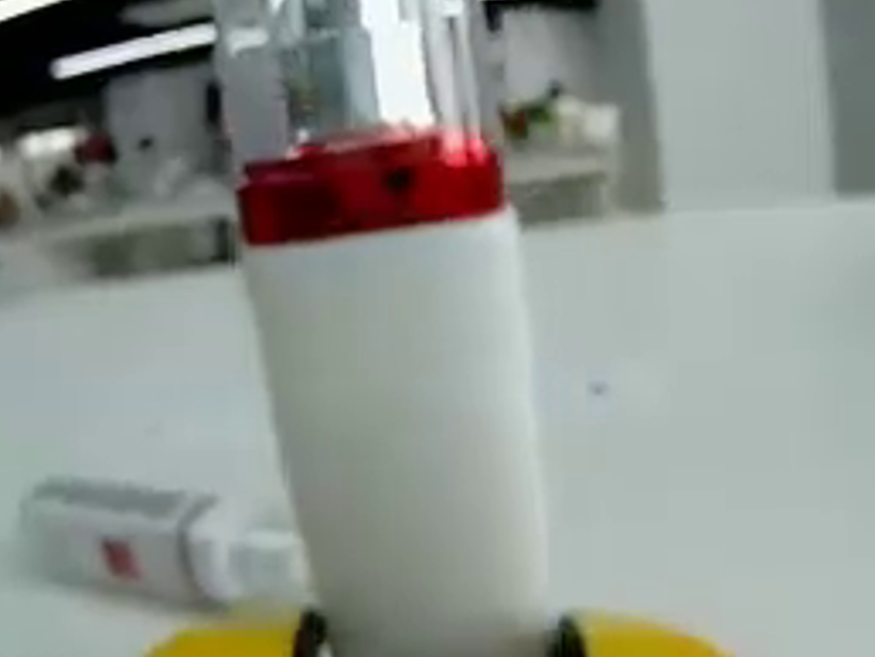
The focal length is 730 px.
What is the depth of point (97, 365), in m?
0.53
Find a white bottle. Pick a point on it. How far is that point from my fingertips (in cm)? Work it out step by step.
Where the fingertips would meet: at (502, 596), depth ≈ 12.8 cm
White bottle: at (386, 277), depth ≈ 8.6 cm
Forward = object depth − fingertip depth = 8.6 − 12.8 = -4.2 cm
Right of the fingertips ≈ -1.8 cm
Down from the fingertips ≈ -5.8 cm
Straight-line distance = √(forward² + right² + down²) = √((-4.2)² + (-1.8)² + (-5.8)²) = 7.4 cm
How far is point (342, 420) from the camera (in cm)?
8.9
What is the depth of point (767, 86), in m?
2.36
